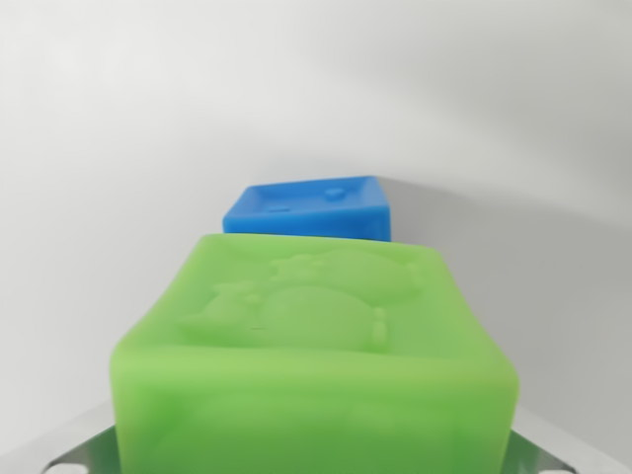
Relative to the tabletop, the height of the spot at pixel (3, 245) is 0.0 inches.
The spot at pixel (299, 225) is 2.0 inches above the tabletop.
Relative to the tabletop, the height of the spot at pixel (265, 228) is 2.0 inches.
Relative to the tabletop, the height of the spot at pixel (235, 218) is 2.0 inches.
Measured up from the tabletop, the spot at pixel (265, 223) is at 2.0 inches.
